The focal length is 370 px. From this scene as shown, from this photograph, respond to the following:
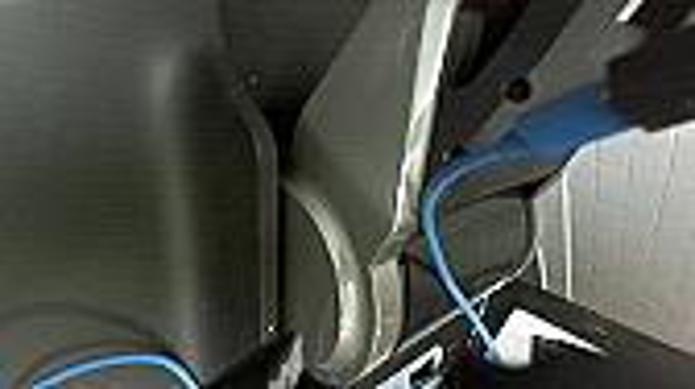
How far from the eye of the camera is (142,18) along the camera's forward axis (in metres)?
0.161

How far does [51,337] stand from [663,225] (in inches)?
53.74

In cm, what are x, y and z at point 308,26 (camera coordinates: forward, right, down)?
(25.5, -2.4, -12.3)

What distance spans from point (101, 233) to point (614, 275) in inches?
62.71

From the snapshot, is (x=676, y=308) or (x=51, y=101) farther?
(x=676, y=308)

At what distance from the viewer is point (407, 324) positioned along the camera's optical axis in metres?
0.174

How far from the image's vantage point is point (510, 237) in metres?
0.225

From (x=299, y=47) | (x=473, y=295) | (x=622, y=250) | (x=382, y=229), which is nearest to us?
(x=382, y=229)

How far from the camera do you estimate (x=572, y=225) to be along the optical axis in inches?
50.37

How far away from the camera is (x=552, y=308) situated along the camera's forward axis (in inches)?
31.32

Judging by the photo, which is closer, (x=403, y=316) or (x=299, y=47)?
(x=403, y=316)

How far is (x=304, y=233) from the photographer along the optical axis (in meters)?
0.174

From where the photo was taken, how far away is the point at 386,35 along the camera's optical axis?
133mm

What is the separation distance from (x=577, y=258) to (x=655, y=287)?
239mm

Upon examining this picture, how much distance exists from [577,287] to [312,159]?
1.688 metres

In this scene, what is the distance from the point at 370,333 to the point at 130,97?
14.9 centimetres

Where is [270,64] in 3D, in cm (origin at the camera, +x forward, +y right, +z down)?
(24.3, -4.7, -9.2)

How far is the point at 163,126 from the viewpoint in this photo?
172 mm

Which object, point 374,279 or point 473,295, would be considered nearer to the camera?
point 374,279

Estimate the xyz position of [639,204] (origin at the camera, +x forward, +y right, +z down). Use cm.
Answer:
(105.2, 84.5, 0.0)

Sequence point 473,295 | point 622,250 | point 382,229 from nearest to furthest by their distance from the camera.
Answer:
point 382,229 → point 473,295 → point 622,250

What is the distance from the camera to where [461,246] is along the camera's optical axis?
19.4 cm

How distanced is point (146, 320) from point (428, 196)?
152 mm
